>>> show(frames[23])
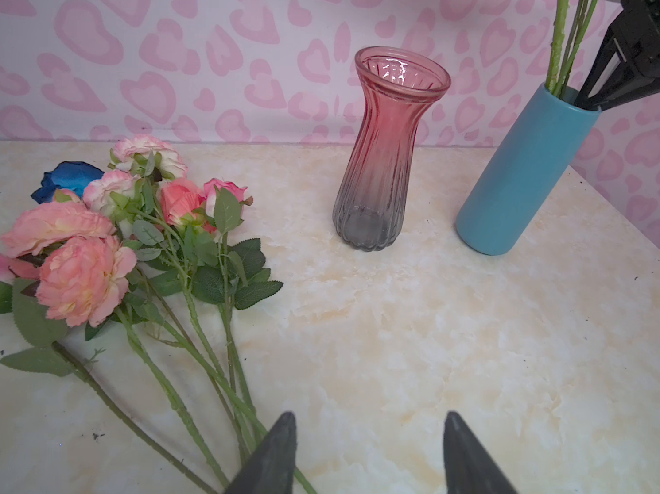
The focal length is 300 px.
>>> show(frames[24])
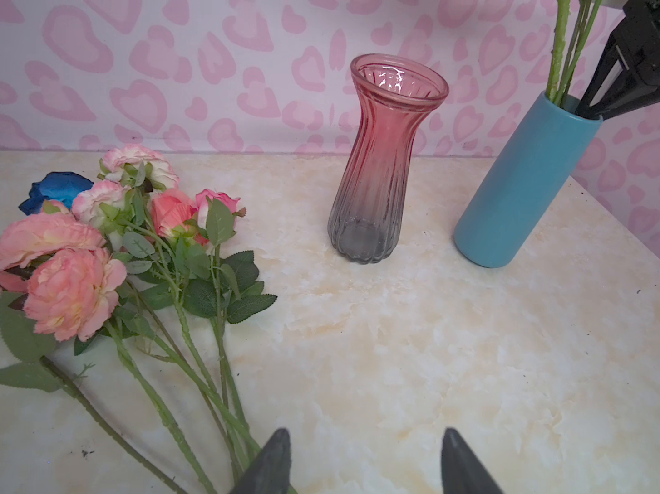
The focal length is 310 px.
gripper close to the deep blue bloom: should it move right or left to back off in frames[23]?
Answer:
right
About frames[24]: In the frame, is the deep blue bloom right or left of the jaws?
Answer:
left
